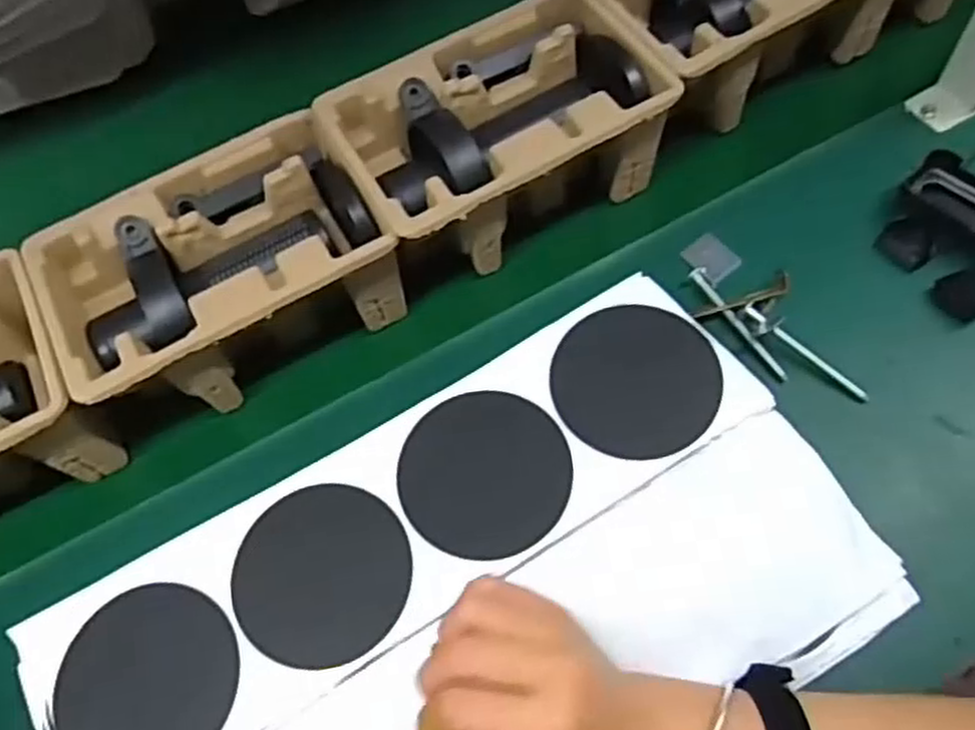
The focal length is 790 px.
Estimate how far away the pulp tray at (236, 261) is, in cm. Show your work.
Endpoints: (67, 391), (394, 234)
Physical size ≈ 25.8 cm
Apparent size = √((394 - 67)² + (391 - 234)²) = 363 px
Distance from the camera = focal length × physical size / apparent size = 790 × 25.8 / 363 = 56.1 cm
